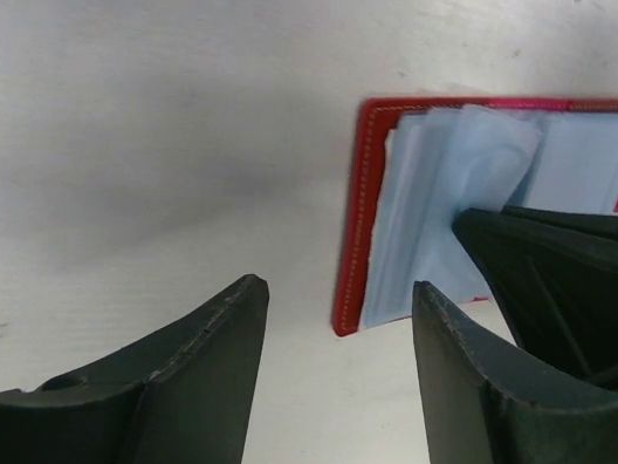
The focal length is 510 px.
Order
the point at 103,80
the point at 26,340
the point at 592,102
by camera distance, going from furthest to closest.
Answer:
the point at 592,102, the point at 26,340, the point at 103,80

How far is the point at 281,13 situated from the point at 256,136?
1.53 inches

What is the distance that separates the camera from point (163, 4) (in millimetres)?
140

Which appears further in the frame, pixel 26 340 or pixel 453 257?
pixel 453 257

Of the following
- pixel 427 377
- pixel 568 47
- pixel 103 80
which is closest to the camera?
pixel 427 377

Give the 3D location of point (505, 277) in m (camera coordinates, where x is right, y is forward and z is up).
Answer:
(0.078, 0.194, -0.018)

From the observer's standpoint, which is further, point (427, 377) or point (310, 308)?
point (310, 308)

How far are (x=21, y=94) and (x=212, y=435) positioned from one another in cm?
10.2

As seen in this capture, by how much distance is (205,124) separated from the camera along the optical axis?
16.1 cm

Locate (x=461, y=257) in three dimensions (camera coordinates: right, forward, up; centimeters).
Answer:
(7.1, 22.8, -1.2)

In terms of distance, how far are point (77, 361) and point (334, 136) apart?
0.120 meters

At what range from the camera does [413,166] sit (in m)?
0.196

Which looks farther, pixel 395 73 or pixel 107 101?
pixel 395 73

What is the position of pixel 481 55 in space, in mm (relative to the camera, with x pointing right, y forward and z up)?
(66, 188, 67)

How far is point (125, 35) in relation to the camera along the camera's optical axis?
0.461 feet

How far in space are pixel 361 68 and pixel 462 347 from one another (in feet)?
0.369

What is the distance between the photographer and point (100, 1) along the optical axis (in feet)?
0.442

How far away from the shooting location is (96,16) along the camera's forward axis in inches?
5.35

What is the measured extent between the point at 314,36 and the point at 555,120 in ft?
0.397

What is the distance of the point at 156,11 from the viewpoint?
14.0 cm

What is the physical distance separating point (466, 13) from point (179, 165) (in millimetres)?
113

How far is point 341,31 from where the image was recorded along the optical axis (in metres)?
0.162

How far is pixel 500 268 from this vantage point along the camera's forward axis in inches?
7.63
